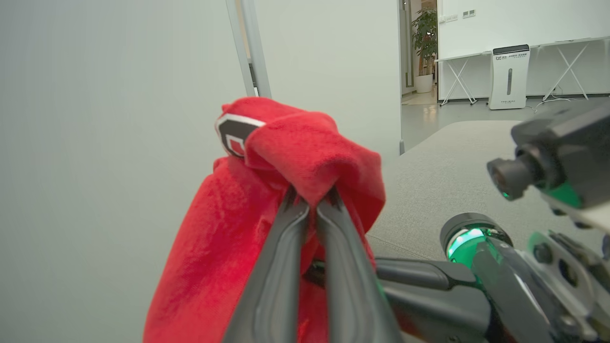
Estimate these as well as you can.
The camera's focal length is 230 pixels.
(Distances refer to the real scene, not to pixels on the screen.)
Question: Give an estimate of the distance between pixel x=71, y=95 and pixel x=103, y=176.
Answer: 15.8 centimeters

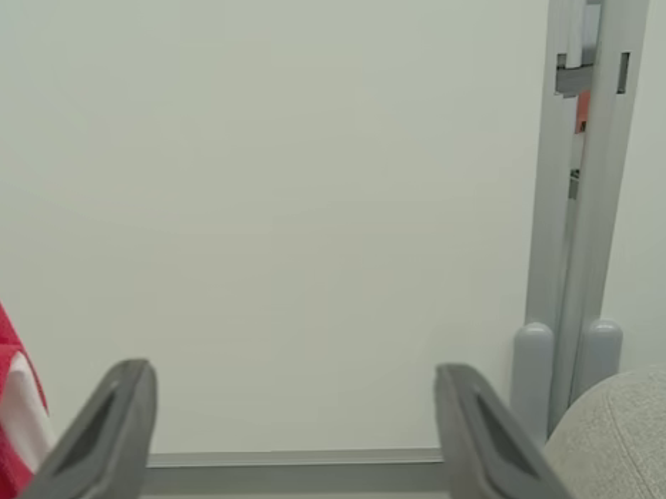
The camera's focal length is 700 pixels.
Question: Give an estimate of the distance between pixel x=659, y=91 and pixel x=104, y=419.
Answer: 64.7 centimeters

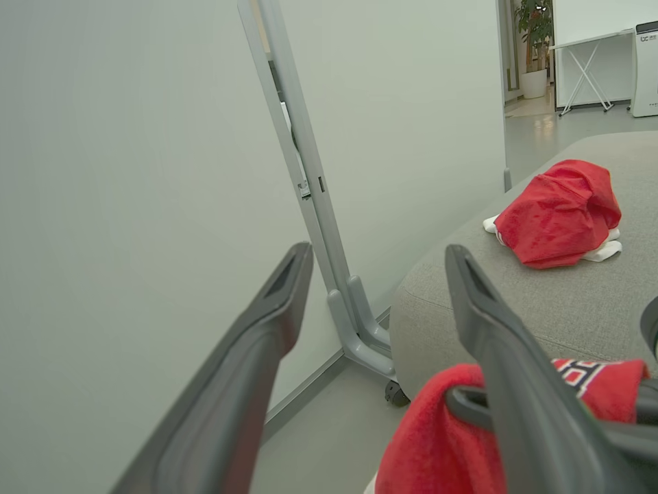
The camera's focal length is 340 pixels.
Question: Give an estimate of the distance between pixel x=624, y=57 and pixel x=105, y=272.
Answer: 378.0 centimeters

